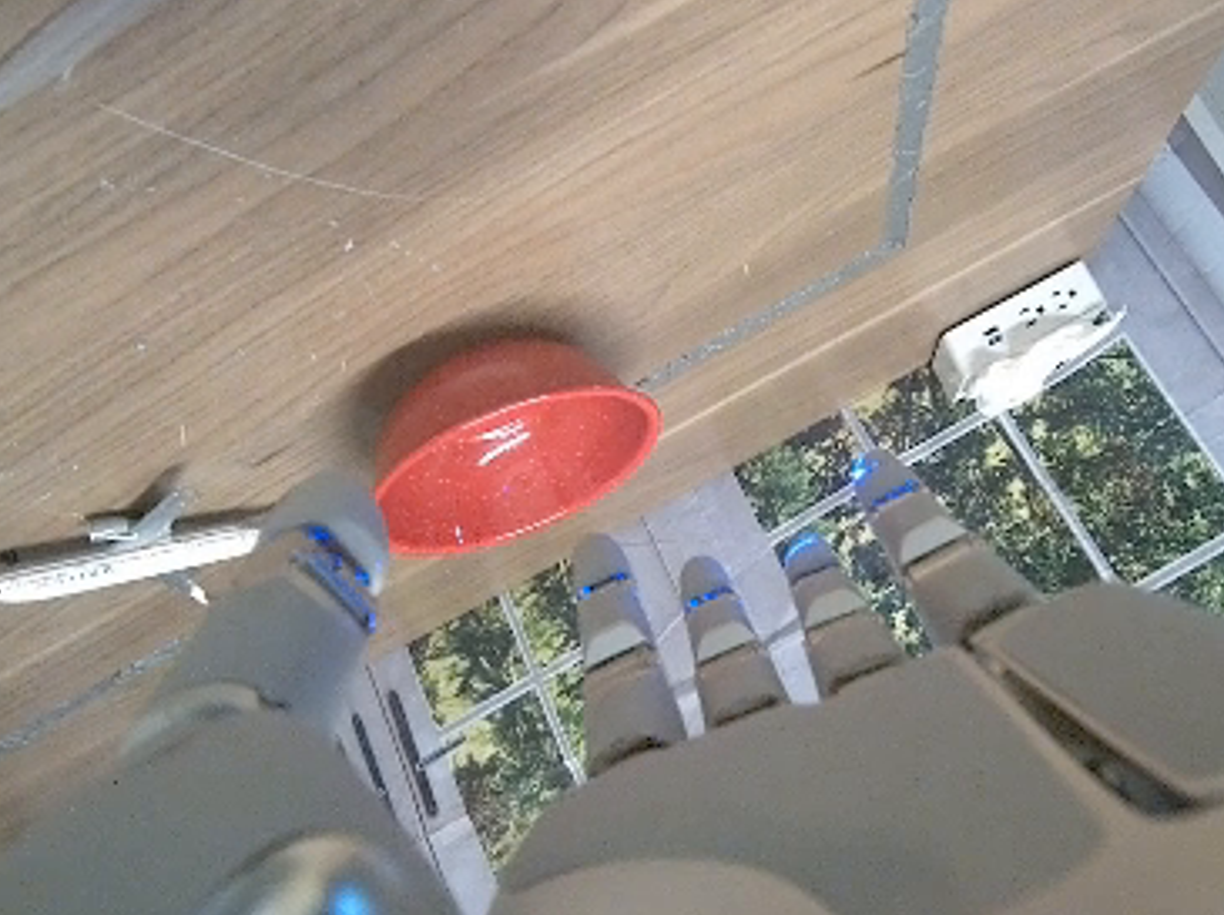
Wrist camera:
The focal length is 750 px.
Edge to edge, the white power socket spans 7.3cm.
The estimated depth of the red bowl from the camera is 45.5cm.
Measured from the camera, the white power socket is 65.6cm away.
